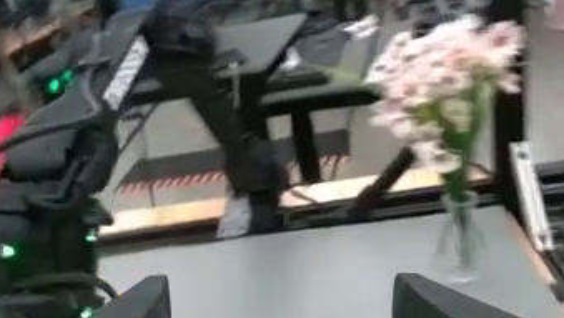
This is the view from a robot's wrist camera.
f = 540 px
Prompt: How far is the surface at (474, 55) to the surface at (508, 155) (cm)? Just the number.
Response: 33.8

Prompt: distance camera the surface at (270, 105)
Use cm. Just the number.
Response: 139.0

Prompt: Tell me how far it is between the surface at (192, 273) and the surface at (270, 105). Use cm. Just the number.
Response: 66.2

Prompt: How far is the surface at (460, 310) from where the picture was taken (cm)? Just the number.
Response: 8.6

Prompt: Tell me the distance from the viewpoint to the surface at (508, 155). Use cm. Just the number.
Response: 80.5

